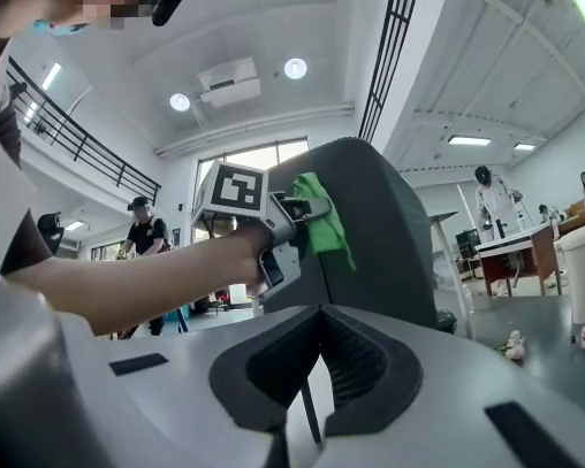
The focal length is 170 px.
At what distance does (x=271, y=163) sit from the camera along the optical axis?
15.526 feet

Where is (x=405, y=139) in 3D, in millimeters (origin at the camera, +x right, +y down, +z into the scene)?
(2069, -1755, 2536)

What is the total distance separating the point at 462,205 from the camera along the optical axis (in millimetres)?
3269

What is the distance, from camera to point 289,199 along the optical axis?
0.234 metres

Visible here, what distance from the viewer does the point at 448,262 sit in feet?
2.325

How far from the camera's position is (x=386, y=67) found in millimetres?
1827

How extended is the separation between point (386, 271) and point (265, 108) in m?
5.579

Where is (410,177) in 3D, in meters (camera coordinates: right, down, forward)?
(2.994, -1.430, 3.686)

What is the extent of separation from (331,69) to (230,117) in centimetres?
314.4

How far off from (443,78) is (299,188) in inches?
116.26

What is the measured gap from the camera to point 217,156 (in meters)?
5.122

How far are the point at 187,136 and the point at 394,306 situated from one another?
6414 mm

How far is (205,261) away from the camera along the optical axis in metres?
0.196

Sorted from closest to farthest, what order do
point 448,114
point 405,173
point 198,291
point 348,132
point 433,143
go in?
1. point 198,291
2. point 448,114
3. point 433,143
4. point 405,173
5. point 348,132

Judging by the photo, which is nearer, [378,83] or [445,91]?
[445,91]

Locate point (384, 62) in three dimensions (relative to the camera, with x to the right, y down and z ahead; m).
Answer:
(1.388, -2.798, 1.815)

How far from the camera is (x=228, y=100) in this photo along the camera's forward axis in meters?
3.830

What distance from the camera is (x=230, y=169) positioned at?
7.55 inches

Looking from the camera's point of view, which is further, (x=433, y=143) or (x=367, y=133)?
(x=367, y=133)

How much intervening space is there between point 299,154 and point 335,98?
5.385 metres

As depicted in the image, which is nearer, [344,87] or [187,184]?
[344,87]

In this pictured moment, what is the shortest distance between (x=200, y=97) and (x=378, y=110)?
433.6 cm

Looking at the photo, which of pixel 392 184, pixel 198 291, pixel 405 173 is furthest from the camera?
pixel 405 173
